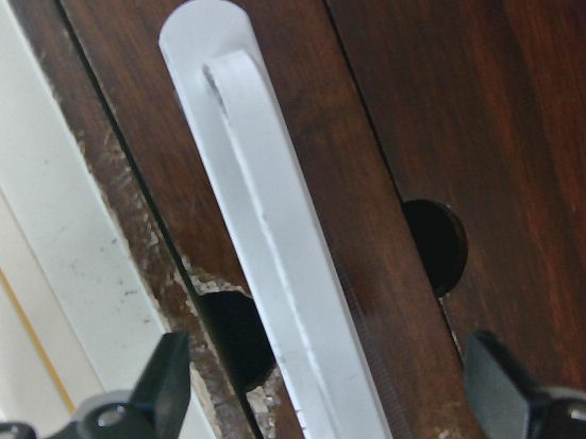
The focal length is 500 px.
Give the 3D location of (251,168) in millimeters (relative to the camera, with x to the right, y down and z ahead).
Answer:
(-12, -15, 142)

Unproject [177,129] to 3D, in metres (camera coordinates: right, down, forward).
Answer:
(-0.038, -0.030, 0.163)

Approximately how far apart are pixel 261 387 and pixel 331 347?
0.043 meters

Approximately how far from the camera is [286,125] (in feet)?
0.557

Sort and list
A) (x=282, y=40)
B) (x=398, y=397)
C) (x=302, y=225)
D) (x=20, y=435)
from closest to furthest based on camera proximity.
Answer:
1. (x=20, y=435)
2. (x=302, y=225)
3. (x=282, y=40)
4. (x=398, y=397)

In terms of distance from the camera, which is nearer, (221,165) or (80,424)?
(80,424)

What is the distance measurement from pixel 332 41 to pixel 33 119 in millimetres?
102

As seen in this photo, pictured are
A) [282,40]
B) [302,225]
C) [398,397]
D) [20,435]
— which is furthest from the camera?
[398,397]

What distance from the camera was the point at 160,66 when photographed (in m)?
0.161

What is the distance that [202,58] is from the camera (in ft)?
0.503

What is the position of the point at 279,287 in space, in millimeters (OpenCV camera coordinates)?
(-4, 21, 153)

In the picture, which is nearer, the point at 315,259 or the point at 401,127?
the point at 315,259

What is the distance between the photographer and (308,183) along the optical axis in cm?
17.3

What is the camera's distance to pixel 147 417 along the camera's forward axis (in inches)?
4.31

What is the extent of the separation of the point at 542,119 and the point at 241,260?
0.125 m

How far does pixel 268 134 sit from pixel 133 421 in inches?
3.21

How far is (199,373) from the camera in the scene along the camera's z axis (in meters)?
0.171

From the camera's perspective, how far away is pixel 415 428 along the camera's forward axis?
190mm

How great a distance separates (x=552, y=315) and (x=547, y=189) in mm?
50

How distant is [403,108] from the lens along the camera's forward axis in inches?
6.99

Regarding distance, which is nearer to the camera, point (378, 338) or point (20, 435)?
point (20, 435)

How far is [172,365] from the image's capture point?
0.414ft

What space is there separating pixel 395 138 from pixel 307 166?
33mm
